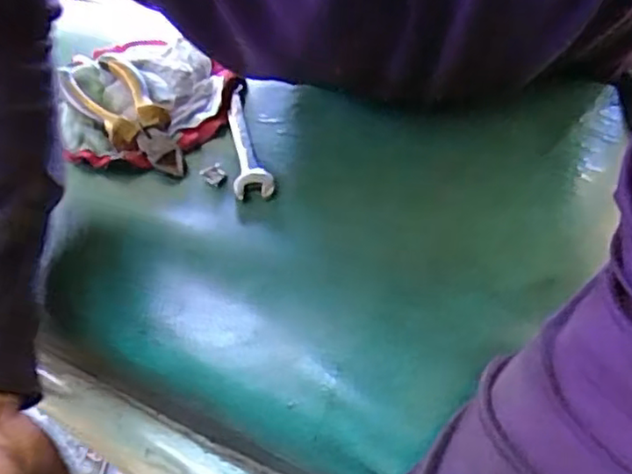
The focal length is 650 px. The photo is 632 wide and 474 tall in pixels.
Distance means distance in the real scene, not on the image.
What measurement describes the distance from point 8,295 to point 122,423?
109 mm

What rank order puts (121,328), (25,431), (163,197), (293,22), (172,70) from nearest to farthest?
(293,22)
(25,431)
(121,328)
(163,197)
(172,70)

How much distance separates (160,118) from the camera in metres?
0.47

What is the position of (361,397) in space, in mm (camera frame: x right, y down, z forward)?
(22, 78, 316)

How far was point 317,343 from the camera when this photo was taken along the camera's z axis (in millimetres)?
329

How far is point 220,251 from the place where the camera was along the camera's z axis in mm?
380

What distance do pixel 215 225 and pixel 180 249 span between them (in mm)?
28

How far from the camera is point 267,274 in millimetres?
360

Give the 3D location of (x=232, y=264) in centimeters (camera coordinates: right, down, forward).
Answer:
(-4.8, 1.6, 37.0)

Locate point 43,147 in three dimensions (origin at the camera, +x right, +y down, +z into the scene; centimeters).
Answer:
(-15.1, -5.0, 36.5)

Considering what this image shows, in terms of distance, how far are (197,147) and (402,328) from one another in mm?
218

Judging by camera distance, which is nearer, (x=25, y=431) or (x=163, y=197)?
(x=25, y=431)

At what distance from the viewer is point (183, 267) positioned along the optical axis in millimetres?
375

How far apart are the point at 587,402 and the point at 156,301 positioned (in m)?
0.24

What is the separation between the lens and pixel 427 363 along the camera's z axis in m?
0.32

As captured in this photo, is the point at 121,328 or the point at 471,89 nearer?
the point at 121,328

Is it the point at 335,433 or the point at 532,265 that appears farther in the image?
the point at 532,265

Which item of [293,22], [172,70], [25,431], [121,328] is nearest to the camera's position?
[293,22]

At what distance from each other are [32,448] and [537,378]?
0.24 metres

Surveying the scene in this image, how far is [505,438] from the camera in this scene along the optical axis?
0.815 ft

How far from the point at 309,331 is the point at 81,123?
0.27m

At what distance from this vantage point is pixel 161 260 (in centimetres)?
38.4

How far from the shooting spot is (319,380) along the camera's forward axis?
1.057ft
